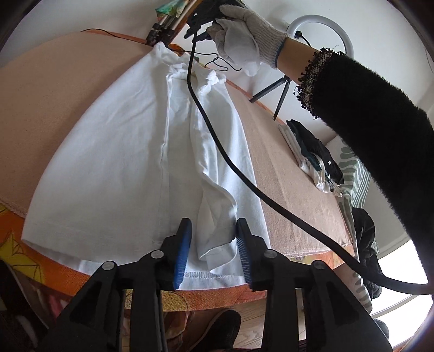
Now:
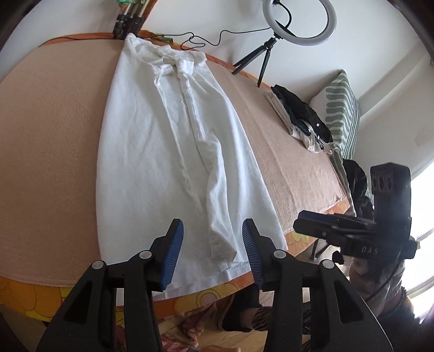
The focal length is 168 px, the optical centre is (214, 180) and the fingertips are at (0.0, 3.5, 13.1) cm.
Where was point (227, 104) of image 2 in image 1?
[234, 114]
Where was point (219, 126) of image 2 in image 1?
[219, 128]
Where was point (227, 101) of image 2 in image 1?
[234, 112]
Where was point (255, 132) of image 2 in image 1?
[260, 150]
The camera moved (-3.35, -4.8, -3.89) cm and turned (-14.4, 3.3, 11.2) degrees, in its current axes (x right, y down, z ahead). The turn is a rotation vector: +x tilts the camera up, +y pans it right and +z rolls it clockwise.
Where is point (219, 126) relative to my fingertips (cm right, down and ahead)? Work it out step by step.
In image 1: (219, 128)
Lens distortion: small
Corrected for the turn = (219, 128) rotated by (14.4, -3.3, -11.2) degrees = (193, 78)
Disparity in y = 78 - 126 = -48 px
Pixels from centre = 78 - 180 = -102 px
Depth = (focal length * move down - pixels from centre * move ahead) / disparity = (168 * (-4.8) - (-102) * (-3.89)) / (-48) = (-806.4 - 396.78) / (-48) = -1203.18 / (-48) = 25.1 cm
Right of the camera ≈ 0.8 cm
Down from the camera ≈ -8.3 cm
From the fingertips = (right, down, depth) - fingertips = (0.8, -8.3, 25.1) - (0.0, 3.5, 13.1) = (0.8, -11.8, 12.0) cm
Between the fingers? no
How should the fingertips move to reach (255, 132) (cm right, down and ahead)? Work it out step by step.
In image 1: (260, 150)
Lens distortion: small
Corrected for the turn = (260, 150) rotated by (14.4, -3.3, -11.2) degrees = (242, 96)
Disparity in y = 96 - 132 = -36 px
Pixels from centre = 96 - 180 = -84 px
Depth = (focal length * move down - pixels from centre * move ahead) / disparity = (168 * (-4.8) - (-84) * (-3.89)) / (-36) = (-806.4 - 326.76) / (-36) = -1133.16 / (-36) = 31.5 cm
Right of the camera ≈ 8.1 cm
Down from the camera ≈ -9.3 cm
From the fingertips = (right, down, depth) - fingertips = (8.1, -9.3, 31.5) - (0.0, 3.5, 13.1) = (8.1, -12.8, 18.4) cm
Between the fingers? no
